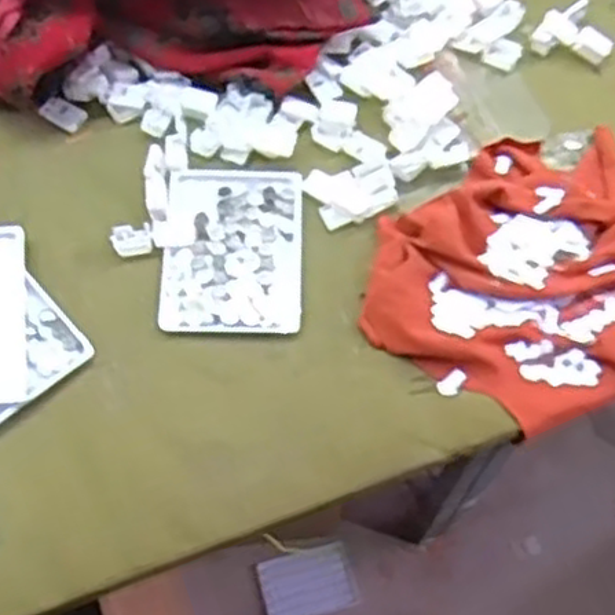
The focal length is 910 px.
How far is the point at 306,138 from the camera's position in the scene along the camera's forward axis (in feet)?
2.27

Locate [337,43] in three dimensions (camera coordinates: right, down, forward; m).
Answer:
(0.024, -0.206, 0.734)

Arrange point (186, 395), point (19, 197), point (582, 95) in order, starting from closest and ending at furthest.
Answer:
point (186, 395)
point (19, 197)
point (582, 95)

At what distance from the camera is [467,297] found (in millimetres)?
625

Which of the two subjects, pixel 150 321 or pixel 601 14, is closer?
pixel 150 321

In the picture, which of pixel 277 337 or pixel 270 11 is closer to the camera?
pixel 277 337

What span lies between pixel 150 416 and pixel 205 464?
0.05 m

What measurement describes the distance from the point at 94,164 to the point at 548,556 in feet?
3.15

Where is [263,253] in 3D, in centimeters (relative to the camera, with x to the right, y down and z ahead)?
(-3.1, -3.7, 64.3)

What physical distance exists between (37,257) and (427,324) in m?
0.28

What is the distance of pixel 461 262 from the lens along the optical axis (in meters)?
0.62

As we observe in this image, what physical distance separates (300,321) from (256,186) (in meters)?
0.11

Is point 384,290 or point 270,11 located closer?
point 384,290

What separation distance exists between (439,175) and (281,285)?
5.95 inches

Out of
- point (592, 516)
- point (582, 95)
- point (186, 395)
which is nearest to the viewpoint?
point (186, 395)

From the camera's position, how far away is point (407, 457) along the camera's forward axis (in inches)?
22.99

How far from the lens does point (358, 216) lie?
0.66m

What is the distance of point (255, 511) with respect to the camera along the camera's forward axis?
566 mm

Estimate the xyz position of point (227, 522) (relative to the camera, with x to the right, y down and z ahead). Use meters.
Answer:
(-0.050, 0.135, 0.560)

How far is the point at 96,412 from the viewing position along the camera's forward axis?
59.0 cm

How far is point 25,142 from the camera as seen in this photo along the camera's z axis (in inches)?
27.23

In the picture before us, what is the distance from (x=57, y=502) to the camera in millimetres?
561

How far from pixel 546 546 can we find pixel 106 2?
100.4 cm
